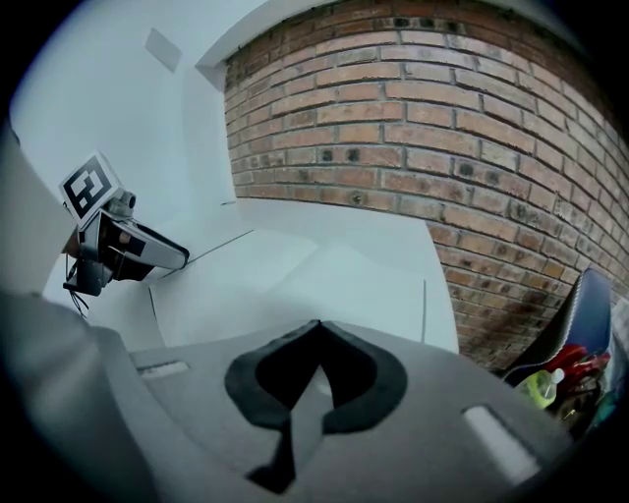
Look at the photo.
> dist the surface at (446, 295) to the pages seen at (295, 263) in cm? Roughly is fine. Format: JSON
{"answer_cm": 19}
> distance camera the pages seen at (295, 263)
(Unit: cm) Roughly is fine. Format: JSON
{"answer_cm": 20}
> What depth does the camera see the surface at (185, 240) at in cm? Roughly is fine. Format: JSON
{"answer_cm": 28}
